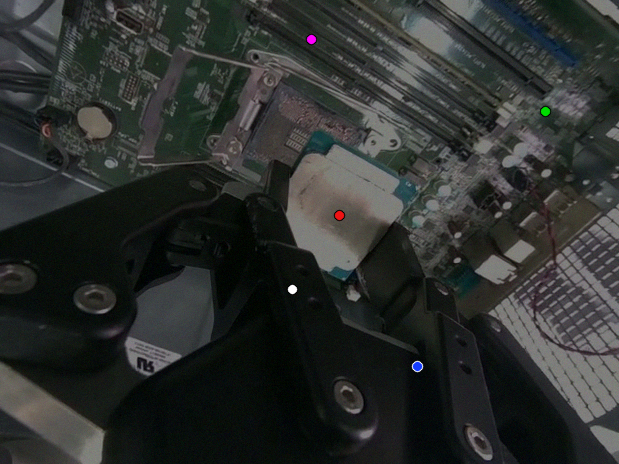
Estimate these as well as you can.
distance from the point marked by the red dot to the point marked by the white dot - 71 mm
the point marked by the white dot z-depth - 81 mm
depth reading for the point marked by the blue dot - 90 mm
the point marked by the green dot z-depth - 223 mm
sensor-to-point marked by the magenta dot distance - 202 mm
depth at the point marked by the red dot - 148 mm
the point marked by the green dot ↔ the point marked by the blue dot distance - 202 mm
